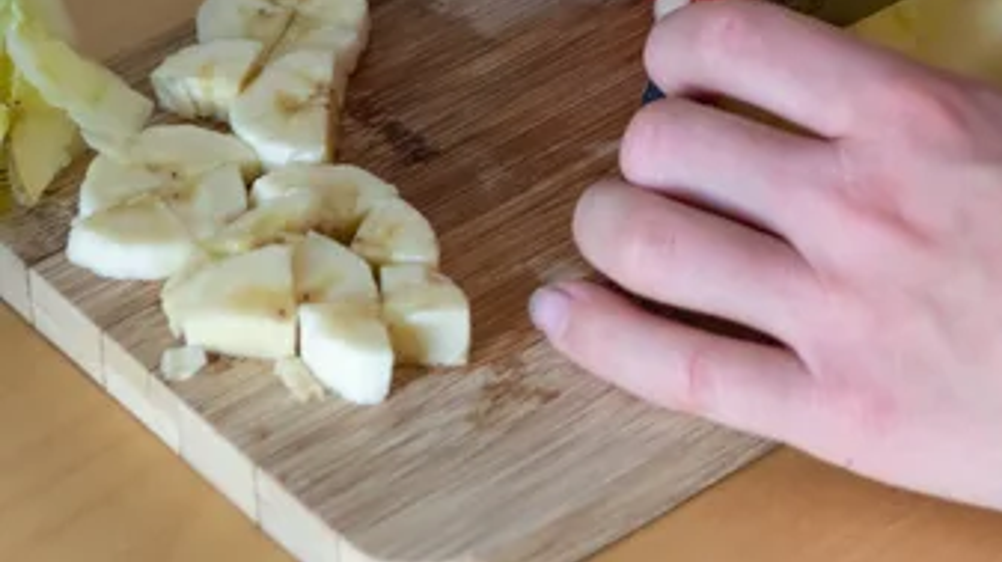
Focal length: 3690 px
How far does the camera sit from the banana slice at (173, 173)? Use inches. 29.8in
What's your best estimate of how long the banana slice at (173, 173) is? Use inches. 1.4in
